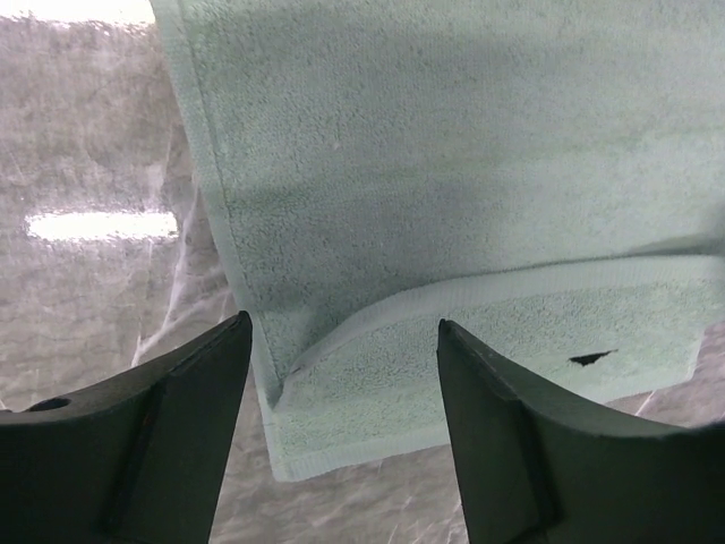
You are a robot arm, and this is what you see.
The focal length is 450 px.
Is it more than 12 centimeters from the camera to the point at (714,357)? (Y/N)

Y.

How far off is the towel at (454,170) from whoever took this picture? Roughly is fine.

The towel at (454,170) has a depth from the camera of 18 centimeters.

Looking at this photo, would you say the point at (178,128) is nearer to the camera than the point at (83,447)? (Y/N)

N.

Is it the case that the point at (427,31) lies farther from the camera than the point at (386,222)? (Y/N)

N.

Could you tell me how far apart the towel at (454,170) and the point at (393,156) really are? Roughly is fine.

The point at (393,156) lies at a distance from the towel at (454,170) of about 3 centimeters.

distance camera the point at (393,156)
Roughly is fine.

The point at (393,156) appears at a camera distance of 17 centimeters.

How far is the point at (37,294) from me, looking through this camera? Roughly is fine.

The distance from the camera to the point at (37,294) is 16 centimeters.

